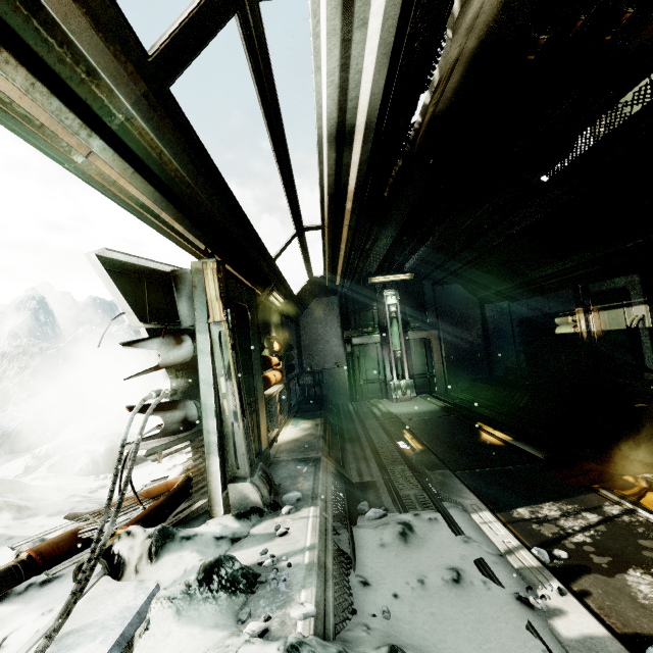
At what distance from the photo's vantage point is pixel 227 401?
335cm

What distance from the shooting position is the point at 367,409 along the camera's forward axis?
34.4ft

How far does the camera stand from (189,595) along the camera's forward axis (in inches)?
82.5

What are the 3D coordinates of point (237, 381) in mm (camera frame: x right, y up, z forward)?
(-945, -578, 3455)

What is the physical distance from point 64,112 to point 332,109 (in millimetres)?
1938

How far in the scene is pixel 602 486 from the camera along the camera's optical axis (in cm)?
398

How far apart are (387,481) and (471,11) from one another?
5.33 metres

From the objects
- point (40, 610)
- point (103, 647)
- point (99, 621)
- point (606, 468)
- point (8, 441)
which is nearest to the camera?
point (103, 647)

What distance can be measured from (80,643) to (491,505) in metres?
4.03

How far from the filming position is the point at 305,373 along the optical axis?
1111cm

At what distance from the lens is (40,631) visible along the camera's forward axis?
2129mm

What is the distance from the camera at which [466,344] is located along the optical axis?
12.3 metres

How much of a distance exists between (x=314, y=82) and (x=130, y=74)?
1.34 m

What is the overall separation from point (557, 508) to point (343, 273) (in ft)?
21.5

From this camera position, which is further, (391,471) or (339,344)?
(339,344)

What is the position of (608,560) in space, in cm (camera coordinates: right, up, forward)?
(247, -205, 286)

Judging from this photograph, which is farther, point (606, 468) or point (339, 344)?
point (339, 344)

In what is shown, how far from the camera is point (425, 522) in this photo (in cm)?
363

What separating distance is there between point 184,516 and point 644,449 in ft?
21.7

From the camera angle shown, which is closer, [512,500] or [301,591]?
[301,591]

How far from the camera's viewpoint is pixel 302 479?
4.22 metres

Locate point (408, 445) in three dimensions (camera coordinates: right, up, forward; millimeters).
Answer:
(1674, -2423, 6656)

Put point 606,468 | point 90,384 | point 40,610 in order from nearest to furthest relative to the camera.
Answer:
point 40,610
point 606,468
point 90,384
